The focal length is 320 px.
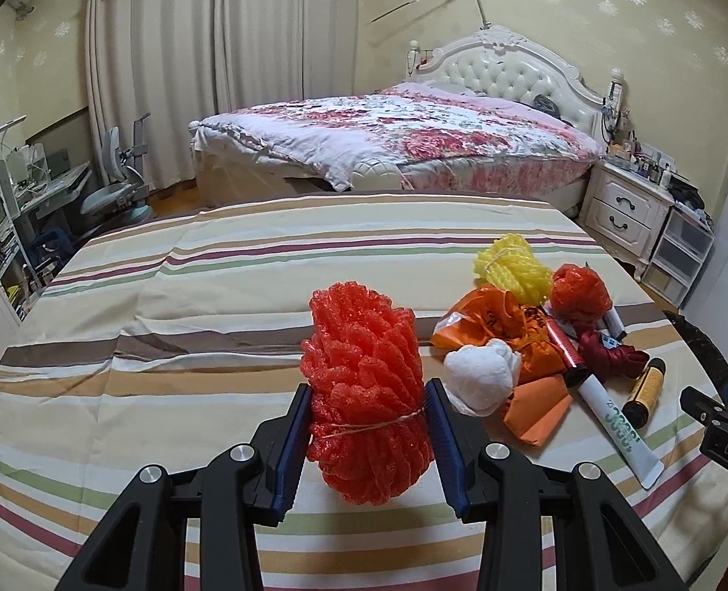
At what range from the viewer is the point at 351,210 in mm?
388

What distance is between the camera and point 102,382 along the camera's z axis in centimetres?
18.0

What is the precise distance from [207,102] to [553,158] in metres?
2.490

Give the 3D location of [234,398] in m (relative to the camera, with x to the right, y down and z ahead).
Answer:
(-0.082, 0.064, 0.182)

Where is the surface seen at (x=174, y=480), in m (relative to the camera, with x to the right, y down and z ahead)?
(-0.051, 0.048, 0.063)

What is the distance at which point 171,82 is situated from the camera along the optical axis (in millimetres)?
1762

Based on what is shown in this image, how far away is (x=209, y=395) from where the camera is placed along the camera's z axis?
18.3cm

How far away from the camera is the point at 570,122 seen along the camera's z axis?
62.73 inches

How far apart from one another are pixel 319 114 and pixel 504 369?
1.235 metres

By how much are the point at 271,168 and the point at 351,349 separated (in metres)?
0.818

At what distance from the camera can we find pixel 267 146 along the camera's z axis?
0.796m

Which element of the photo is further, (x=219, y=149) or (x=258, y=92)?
(x=258, y=92)

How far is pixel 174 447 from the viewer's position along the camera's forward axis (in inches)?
5.93

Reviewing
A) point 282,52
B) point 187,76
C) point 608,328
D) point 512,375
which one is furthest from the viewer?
point 282,52

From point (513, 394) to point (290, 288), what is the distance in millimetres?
193

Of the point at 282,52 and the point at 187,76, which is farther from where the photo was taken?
the point at 282,52

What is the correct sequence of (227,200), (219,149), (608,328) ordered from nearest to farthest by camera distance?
(608,328) → (219,149) → (227,200)

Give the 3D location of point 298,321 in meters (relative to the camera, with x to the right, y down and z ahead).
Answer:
(-0.050, 0.020, 0.237)

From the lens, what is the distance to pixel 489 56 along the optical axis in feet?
5.932

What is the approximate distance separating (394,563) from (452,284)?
0.221 metres

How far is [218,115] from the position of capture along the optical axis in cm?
145.8

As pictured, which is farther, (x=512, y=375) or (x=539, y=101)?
(x=539, y=101)
